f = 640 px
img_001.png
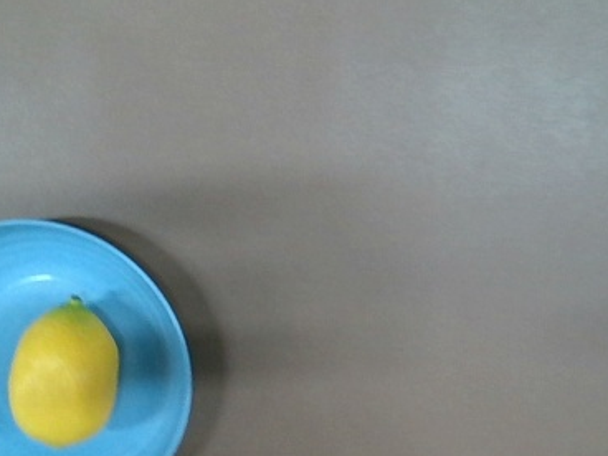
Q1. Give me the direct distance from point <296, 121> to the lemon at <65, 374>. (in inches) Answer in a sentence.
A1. The distance is about 7.9 inches.

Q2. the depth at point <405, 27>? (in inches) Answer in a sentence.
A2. It's roughly 15.0 inches from the lens.

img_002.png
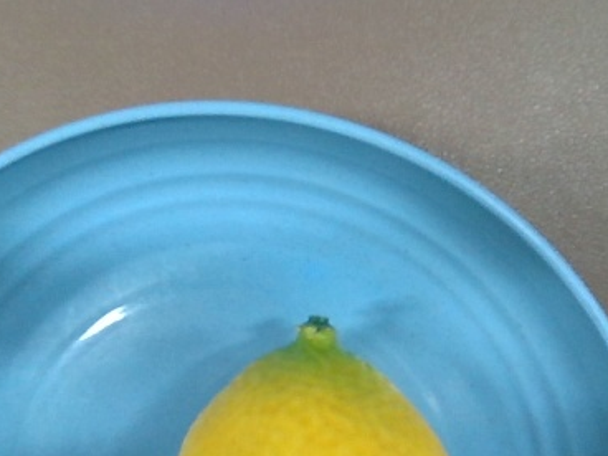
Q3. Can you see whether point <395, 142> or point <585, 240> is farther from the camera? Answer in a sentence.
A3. Point <585, 240> is more distant.

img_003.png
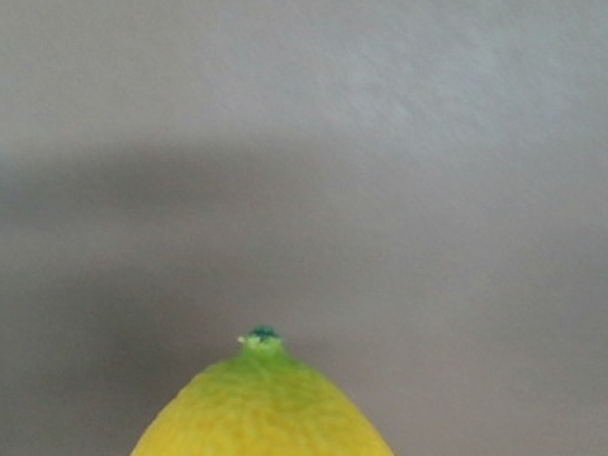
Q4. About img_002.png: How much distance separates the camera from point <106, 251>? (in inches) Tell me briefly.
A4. Looks like 5.9 inches.

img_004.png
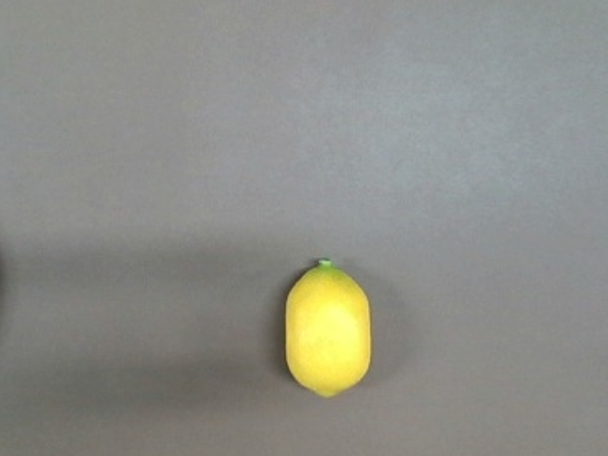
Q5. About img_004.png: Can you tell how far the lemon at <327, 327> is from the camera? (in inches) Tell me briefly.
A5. 15.8 inches, roughly.

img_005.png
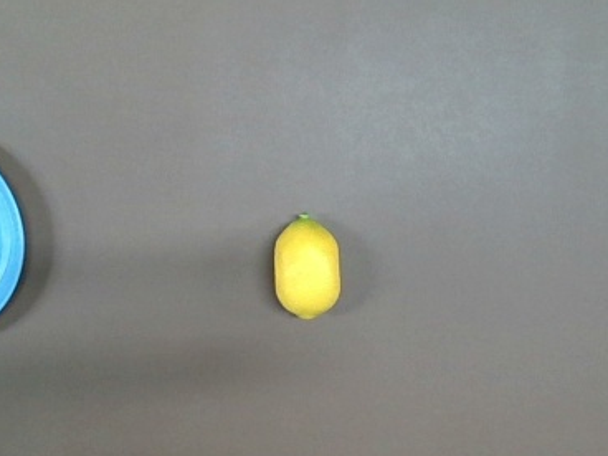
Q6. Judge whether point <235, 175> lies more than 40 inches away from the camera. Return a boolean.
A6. False

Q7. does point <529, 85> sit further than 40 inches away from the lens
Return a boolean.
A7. False

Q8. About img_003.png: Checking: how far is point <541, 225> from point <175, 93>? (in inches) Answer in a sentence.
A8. The distance is about 7.1 inches.

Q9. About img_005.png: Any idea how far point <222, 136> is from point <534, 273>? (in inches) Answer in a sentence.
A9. I get 12.4 inches.

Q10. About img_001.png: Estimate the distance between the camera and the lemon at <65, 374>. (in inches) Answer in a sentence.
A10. I'd estimate 14.1 inches.

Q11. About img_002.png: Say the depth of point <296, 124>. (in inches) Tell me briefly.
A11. Somewhere near 5.2 inches.

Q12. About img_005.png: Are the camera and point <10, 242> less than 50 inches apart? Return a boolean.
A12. True

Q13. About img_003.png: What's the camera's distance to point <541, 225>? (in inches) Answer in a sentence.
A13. It's 12.0 inches away.

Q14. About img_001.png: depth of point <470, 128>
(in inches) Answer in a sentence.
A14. The depth is 15.1 inches.

